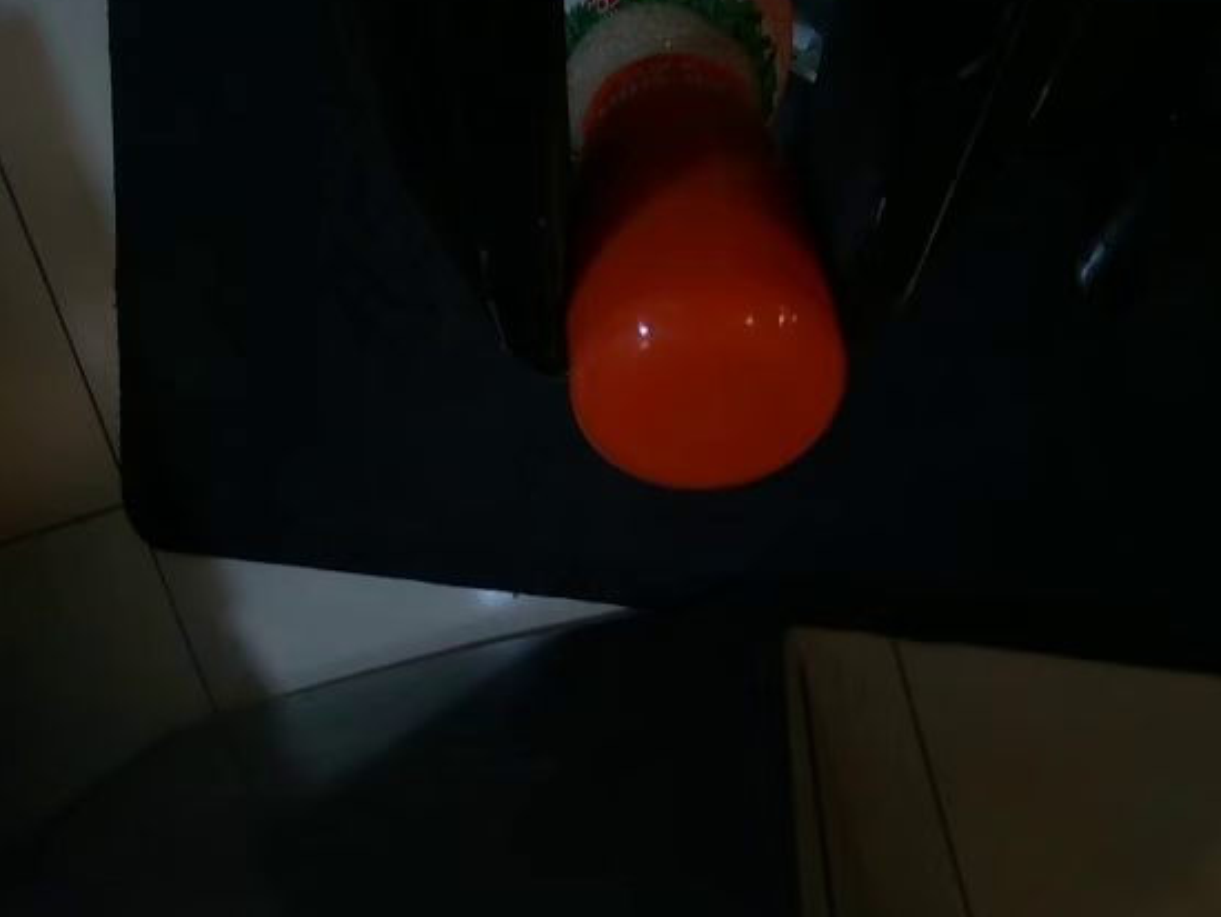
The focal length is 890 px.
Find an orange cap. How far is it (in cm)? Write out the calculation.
Pixel: (702, 325)
Opposite edges: (576, 285), (826, 285)
Size in the image = 826 - 576 = 250 px
Real size ≈ 2.1 cm
Depth = focal length * real size / size in the image = 890 * 2.1 / 250 = 7.5 cm
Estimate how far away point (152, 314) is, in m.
0.715
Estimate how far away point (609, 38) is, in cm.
10.9
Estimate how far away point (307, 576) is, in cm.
75.1
